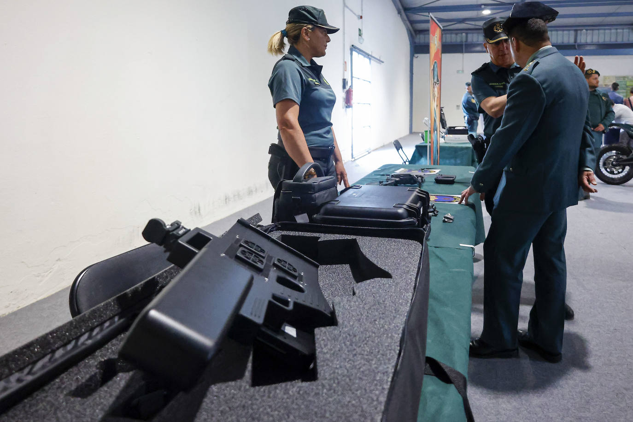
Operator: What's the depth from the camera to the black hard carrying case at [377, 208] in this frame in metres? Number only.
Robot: 1.89
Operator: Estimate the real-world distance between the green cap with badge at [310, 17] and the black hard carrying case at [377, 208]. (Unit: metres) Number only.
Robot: 1.16
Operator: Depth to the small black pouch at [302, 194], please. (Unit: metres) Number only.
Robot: 1.89
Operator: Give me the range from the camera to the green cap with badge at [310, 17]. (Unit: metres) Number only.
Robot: 2.53
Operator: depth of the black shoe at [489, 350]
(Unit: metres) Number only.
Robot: 2.56
